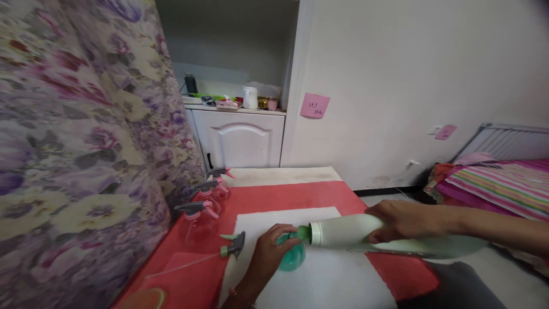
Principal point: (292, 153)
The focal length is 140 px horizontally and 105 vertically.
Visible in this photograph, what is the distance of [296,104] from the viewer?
68.4 cm

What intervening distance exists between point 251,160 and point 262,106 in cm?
42.5

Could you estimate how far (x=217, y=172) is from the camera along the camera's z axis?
49.6cm

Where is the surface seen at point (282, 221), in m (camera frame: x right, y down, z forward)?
(-0.033, 0.298, 0.458)

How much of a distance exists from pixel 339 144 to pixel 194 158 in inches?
31.37

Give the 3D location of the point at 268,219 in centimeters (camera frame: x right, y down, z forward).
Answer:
(-8.0, 29.4, 46.4)

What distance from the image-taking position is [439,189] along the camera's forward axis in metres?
1.147

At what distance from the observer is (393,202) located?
23.9cm

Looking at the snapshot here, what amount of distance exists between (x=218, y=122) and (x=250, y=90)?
25.1cm

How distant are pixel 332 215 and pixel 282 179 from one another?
12.64 inches

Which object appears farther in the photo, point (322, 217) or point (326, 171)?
point (326, 171)

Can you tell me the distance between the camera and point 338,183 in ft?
2.504

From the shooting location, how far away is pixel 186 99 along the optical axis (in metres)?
0.623

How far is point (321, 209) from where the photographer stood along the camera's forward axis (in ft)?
1.781

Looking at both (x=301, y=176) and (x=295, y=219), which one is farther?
(x=301, y=176)

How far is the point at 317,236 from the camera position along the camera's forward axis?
284mm

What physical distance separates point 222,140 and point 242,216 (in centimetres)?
48.6

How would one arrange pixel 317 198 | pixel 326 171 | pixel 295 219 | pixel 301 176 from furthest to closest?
pixel 326 171
pixel 301 176
pixel 317 198
pixel 295 219

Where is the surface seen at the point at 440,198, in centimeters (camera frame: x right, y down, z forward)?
(127.4, 52.4, 120.5)

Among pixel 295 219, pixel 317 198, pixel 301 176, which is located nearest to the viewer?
pixel 295 219

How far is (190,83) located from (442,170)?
1.936m

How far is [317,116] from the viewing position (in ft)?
2.451

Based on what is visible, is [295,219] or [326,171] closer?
[295,219]
